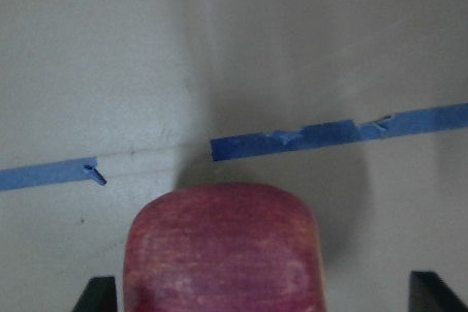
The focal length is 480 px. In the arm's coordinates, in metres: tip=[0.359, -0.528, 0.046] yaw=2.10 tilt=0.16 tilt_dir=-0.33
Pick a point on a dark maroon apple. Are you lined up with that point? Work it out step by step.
Dark maroon apple: at (223, 272)
Where the gripper would land: (260, 287)
Offset right in the image ≈ -0.010 m
Offset up in the image ≈ 0.014 m
Image right, in the arm's axes = (cos(yaw), sin(yaw)) = (cos(2.10), sin(2.10)) = (-0.505, 0.863)
Image up, in the arm's axes = (-sin(yaw), cos(yaw)) = (-0.863, -0.505)
Move = offset right · image right + offset up · image up = -0.010 · (-0.505, 0.863) + 0.014 · (-0.863, -0.505) = (-0.007, -0.016) m
Target = tip + move = (0.359, -0.528) + (-0.007, -0.016) = (0.352, -0.544) m
Length of the move = √((-0.007)² + (-0.016)²) = 0.017 m
Lined up (within 0.02 m)? 0.017 < 0.02, so yes
